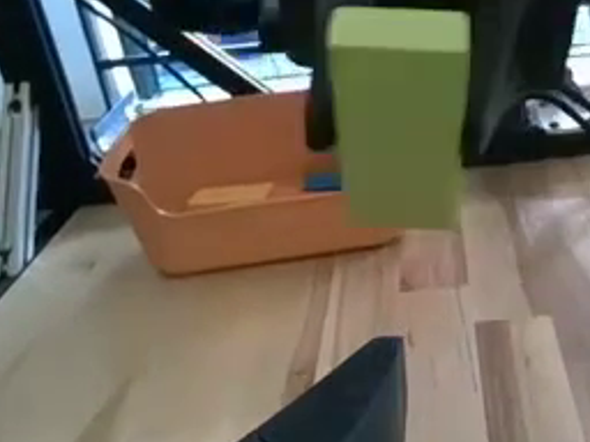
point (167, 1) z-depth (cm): 25
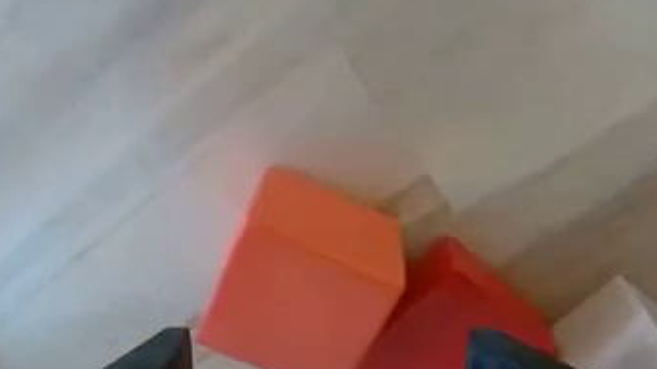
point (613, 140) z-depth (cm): 13
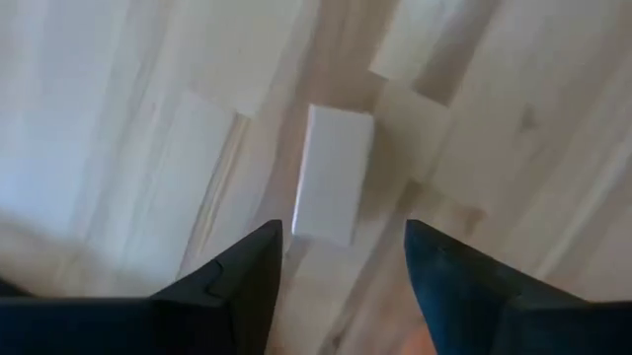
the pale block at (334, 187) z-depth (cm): 15
